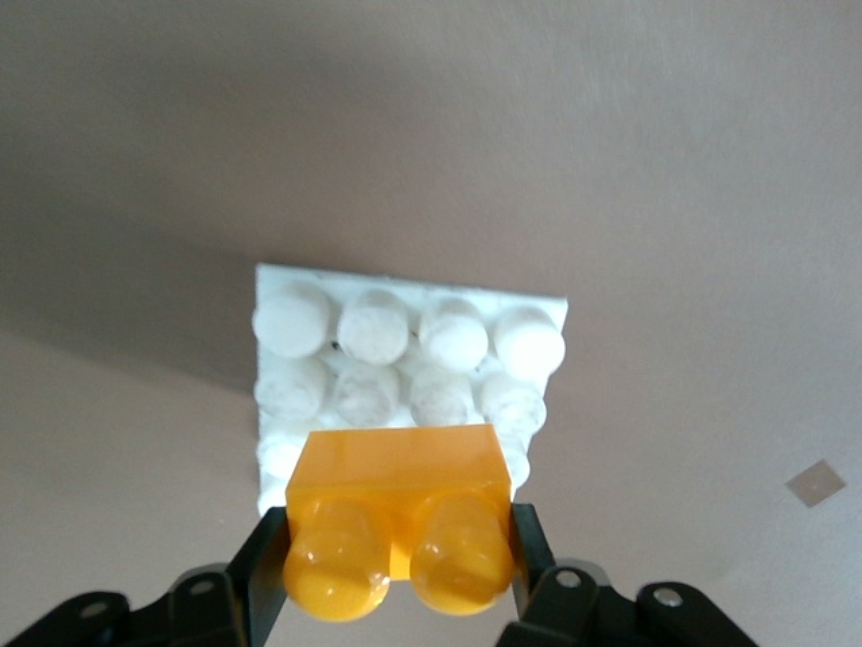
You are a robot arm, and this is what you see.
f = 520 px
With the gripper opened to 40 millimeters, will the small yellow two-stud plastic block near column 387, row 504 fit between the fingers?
no
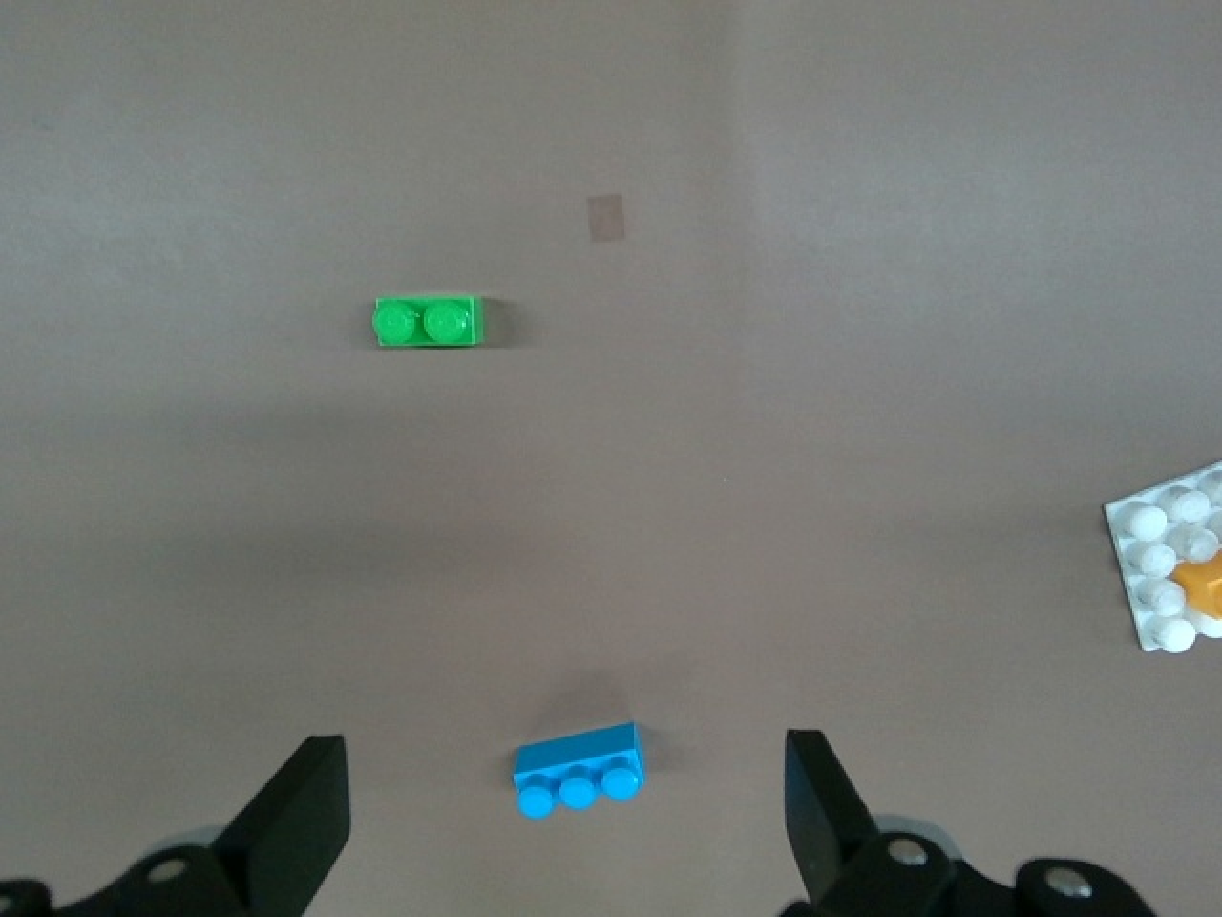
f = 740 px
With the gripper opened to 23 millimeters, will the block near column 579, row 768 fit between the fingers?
no
